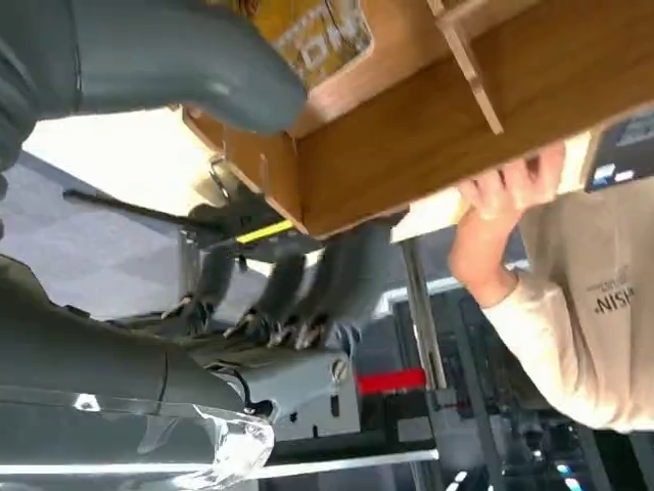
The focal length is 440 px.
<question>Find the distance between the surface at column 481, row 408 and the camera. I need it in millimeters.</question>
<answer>3310 mm</answer>
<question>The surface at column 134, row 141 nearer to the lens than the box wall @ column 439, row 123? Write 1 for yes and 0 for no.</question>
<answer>0</answer>
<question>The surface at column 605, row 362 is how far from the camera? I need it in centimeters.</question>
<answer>66.1 cm</answer>
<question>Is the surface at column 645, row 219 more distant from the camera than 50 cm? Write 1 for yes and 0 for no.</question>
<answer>1</answer>
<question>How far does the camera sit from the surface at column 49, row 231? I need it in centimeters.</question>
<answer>193.8 cm</answer>
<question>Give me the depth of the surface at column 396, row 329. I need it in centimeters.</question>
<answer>353.7 cm</answer>
